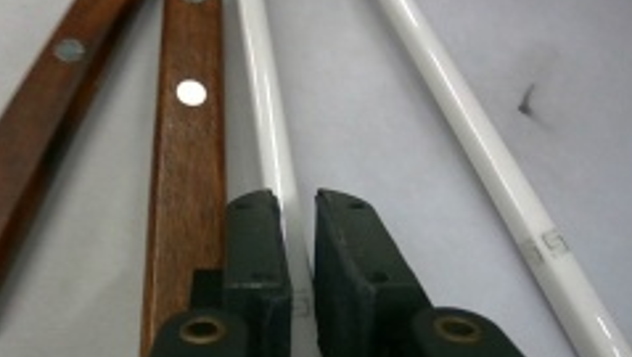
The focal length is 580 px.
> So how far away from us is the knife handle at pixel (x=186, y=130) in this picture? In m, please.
Looks like 0.114 m.
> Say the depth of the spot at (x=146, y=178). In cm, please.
Depth: 12.0 cm.
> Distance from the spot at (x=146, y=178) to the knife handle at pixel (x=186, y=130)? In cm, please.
Estimated: 1.5 cm.
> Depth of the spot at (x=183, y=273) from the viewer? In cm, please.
8.8 cm from the camera.
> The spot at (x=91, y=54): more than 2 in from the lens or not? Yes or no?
Yes
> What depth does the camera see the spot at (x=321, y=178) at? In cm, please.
Looks like 12.4 cm.
